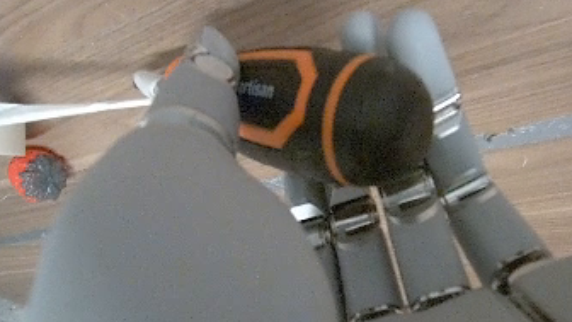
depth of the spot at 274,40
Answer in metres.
I'd estimate 0.225 metres.
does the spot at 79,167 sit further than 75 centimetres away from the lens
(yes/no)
No
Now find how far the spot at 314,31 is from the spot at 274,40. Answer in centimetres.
My estimate is 2.3 centimetres.
